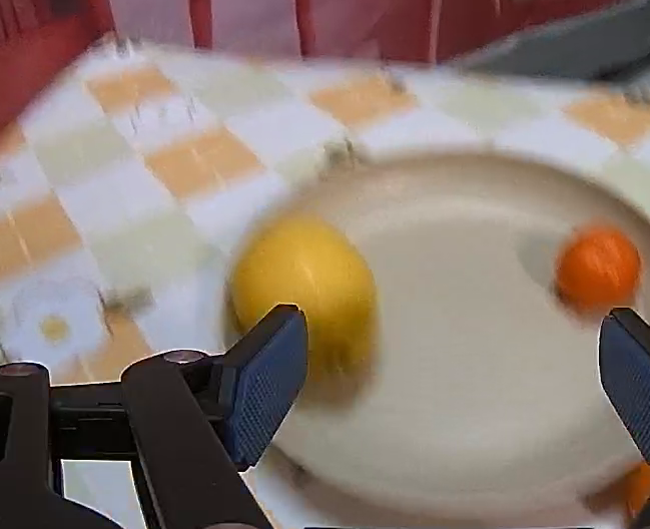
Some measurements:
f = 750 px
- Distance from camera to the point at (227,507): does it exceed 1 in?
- yes
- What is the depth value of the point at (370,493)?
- Its depth is about 9.7 in.
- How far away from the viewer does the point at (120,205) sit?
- Estimated at 15.8 in.
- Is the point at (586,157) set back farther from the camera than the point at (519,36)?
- no
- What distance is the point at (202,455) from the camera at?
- I'd say 3.3 in.
